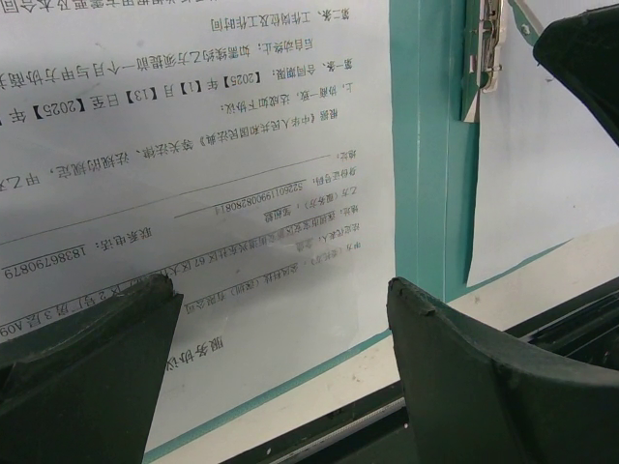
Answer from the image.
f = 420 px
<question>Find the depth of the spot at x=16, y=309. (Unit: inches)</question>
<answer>4.9 inches.</answer>
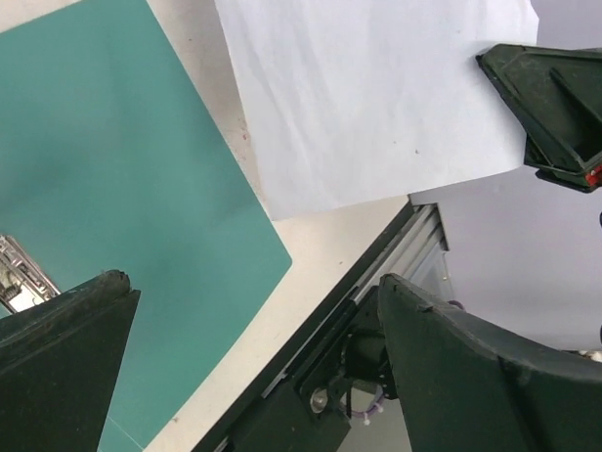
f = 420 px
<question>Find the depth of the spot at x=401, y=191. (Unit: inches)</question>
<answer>10.6 inches.</answer>
